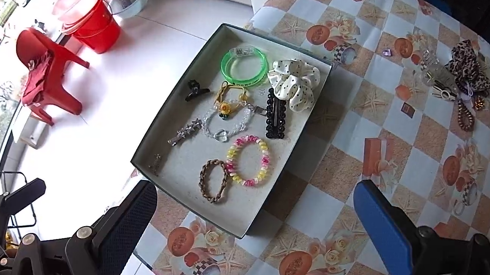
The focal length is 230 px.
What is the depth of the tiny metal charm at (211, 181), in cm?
34.8
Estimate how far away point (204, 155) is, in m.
0.35
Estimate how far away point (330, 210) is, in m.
0.30
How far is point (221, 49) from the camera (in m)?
0.41
